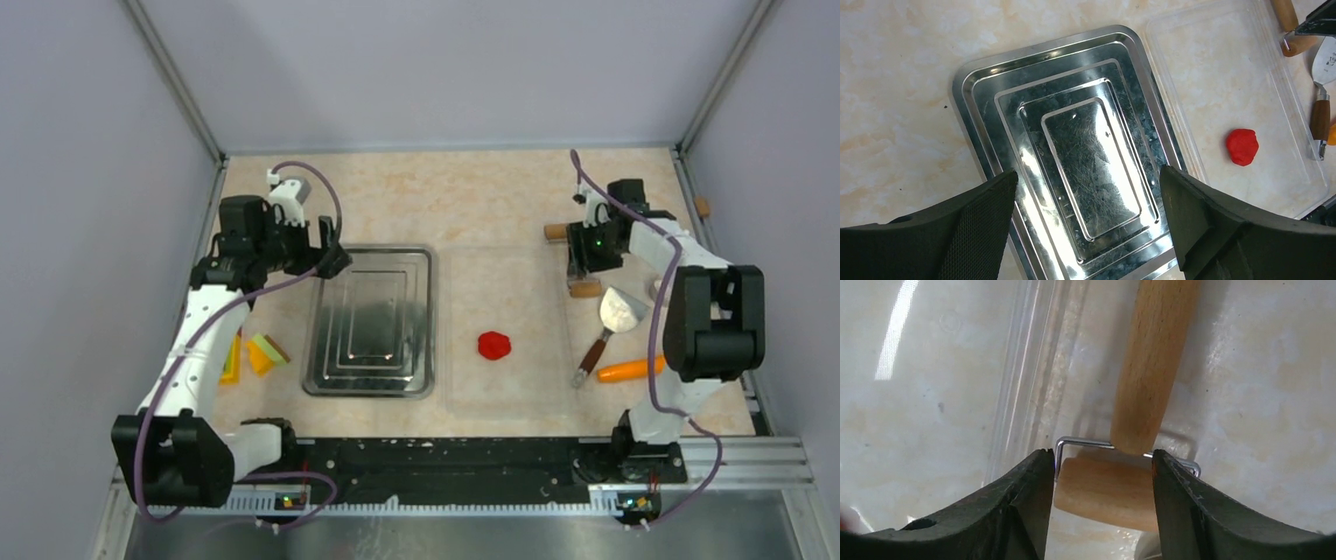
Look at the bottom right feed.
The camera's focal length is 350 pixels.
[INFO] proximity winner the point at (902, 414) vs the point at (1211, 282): The point at (1211, 282).
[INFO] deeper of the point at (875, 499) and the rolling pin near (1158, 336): The point at (875, 499).
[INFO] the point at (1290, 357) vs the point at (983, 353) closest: The point at (1290, 357).
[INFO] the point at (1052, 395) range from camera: 180 mm.
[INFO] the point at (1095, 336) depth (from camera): 163 mm.
